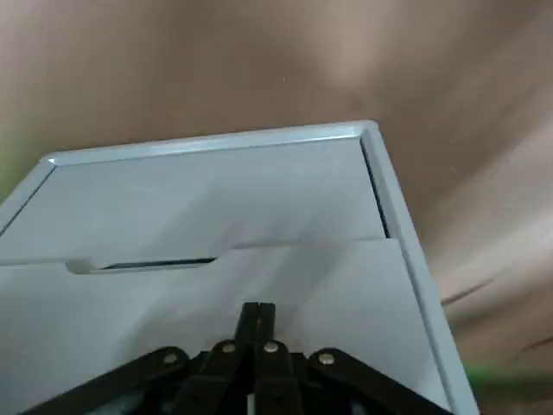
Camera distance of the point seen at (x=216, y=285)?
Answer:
I'd estimate 20.9 centimetres.
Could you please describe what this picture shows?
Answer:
A black gripper is positioned over a pale grey, box-like object with a raised rim and a notched panel, set against a blurry brown surface.
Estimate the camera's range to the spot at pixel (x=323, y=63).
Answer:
Around 28.0 centimetres.
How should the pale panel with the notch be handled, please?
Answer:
Please grip it gently at the notch and move it slowly, without forcing it.
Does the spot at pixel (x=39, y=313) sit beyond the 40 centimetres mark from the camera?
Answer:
no
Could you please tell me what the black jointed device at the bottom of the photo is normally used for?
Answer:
It is a gripper, normally used for grasping and moving objects.
